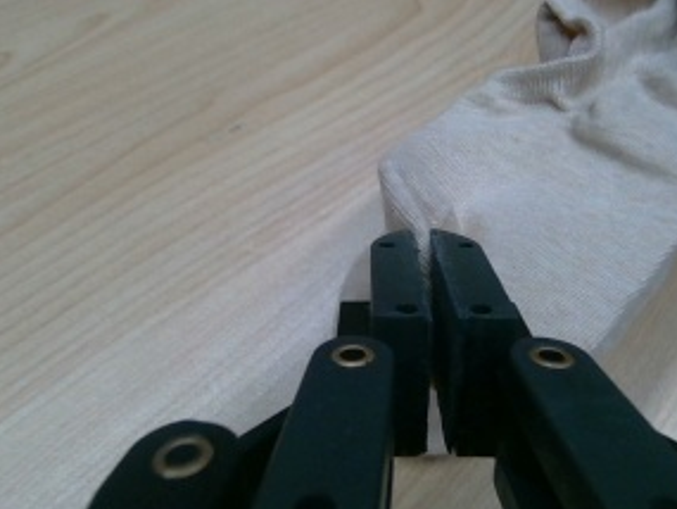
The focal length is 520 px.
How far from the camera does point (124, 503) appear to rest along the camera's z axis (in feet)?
0.175

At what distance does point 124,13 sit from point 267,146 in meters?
0.127

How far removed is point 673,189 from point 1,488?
0.632ft

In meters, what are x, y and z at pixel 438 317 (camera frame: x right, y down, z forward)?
(0.018, 0.011, 0.092)

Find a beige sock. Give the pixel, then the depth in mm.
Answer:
[583, 160], 146 mm

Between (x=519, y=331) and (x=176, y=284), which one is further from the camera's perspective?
(x=176, y=284)

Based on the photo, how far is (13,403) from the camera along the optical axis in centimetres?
15.2

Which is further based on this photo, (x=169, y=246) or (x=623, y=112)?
(x=169, y=246)

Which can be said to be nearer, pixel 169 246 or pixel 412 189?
pixel 412 189

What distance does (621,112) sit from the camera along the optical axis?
0.497 ft

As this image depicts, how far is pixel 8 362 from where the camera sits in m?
0.159

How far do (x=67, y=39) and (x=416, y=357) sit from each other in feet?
0.838

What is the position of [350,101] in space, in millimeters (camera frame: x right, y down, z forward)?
(6, -68, 227)

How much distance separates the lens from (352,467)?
0.176 feet

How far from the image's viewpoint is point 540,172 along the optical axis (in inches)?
5.72

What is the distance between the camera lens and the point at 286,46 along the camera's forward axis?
25.1cm

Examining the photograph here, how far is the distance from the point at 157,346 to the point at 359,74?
5.93 inches

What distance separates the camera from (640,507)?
4.6 cm
